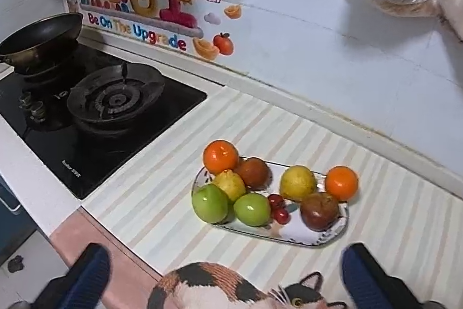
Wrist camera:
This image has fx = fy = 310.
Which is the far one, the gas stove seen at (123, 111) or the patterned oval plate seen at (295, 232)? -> The gas stove
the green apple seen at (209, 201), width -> ~5.4 cm
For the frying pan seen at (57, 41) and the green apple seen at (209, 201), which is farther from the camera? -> The frying pan
